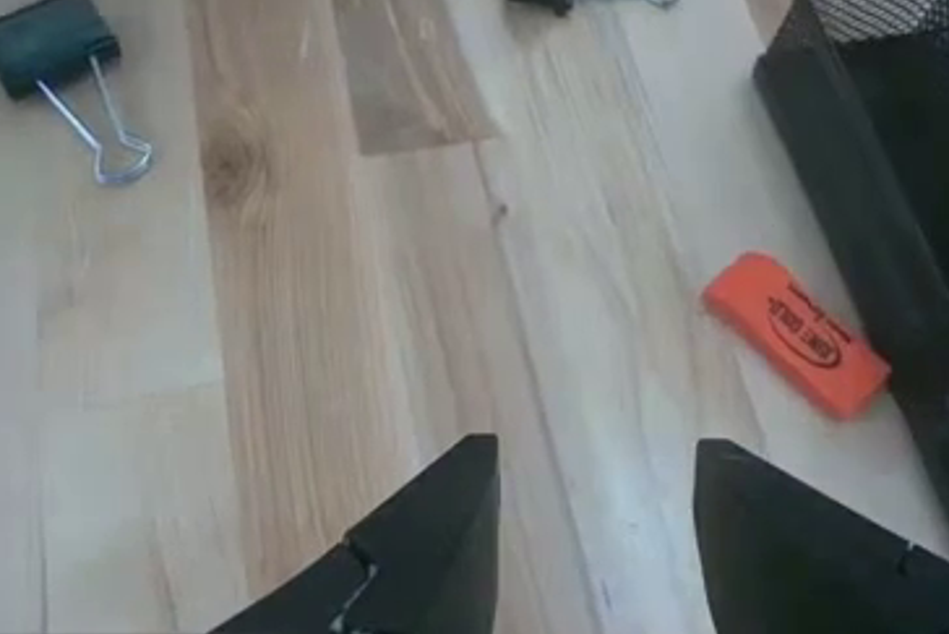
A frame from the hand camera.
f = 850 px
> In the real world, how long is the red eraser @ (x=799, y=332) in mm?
51mm
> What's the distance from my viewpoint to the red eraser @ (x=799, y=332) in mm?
226mm
